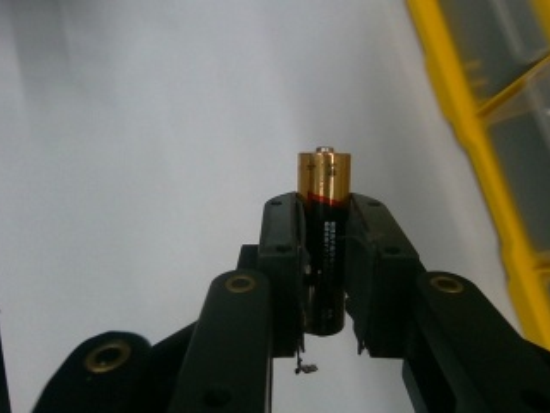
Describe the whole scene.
A dark two-fingered gripper reaches in from the bottom of the view and holds an upright battery between its fingertips. Behind it is a plain whitish-grey surface. Part of a yellow-framed object with dark grey sections runs along the right side.
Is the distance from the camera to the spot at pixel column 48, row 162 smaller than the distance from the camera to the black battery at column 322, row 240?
no
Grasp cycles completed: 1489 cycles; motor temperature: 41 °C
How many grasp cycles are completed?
1489 cycles
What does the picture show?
A black robotic gripper is holding a black and gold battery above a pale surface.
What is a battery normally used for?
It supplies electrical power to small devices.
